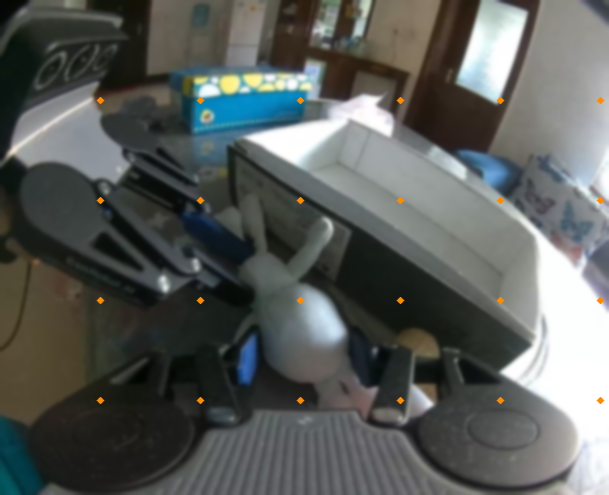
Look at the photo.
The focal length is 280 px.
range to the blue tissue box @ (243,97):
38.8 cm
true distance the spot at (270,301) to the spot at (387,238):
8.2 cm
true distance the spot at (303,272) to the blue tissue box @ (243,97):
35.5 cm
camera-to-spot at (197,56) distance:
321.8 cm
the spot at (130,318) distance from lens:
17.2 cm
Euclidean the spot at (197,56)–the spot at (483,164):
422.5 cm
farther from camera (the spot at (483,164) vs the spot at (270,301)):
the spot at (483,164)
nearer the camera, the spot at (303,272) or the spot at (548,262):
the spot at (303,272)
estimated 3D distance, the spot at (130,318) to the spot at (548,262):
56.9 cm
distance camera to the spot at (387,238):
17.1 cm
